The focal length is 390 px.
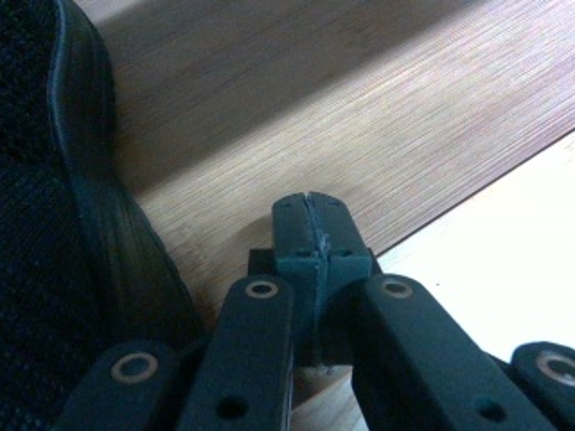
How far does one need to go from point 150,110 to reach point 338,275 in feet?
0.34

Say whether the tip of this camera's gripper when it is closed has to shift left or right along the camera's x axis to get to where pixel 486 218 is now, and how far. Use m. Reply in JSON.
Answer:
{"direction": "right", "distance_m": 0.052}

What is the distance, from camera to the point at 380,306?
0.07 meters

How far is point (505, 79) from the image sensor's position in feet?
0.43

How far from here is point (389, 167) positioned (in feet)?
0.41

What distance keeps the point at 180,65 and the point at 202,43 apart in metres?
0.01

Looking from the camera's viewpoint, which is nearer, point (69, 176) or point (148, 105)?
point (69, 176)

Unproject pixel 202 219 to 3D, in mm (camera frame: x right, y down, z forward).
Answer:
(-27, 1, 123)

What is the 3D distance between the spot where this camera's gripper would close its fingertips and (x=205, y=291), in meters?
0.03

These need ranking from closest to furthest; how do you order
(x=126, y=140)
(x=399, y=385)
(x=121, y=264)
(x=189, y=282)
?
(x=399, y=385)
(x=121, y=264)
(x=189, y=282)
(x=126, y=140)

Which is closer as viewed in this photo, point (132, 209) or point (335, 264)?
point (335, 264)

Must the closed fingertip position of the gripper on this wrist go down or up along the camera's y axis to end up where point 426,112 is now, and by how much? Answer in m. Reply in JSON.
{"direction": "up", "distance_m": 0.041}

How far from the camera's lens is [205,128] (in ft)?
0.45

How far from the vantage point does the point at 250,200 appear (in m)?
0.12

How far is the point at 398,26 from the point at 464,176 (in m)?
0.07

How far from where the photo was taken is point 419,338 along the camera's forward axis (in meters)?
0.06

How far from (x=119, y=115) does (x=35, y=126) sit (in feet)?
0.14

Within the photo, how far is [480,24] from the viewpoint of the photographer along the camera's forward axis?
143mm

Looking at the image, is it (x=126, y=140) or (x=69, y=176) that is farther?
(x=126, y=140)

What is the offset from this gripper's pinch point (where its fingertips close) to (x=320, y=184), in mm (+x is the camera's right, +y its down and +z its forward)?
(6, -16, 11)

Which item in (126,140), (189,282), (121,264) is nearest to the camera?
(121,264)

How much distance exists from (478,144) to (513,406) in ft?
0.31

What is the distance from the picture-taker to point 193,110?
0.463 feet

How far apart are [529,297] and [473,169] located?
0.04 m

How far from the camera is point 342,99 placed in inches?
5.35

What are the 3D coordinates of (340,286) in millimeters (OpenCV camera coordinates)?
(10, 14, 77)

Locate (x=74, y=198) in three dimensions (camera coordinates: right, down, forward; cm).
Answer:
(-5.8, -0.5, 10.3)
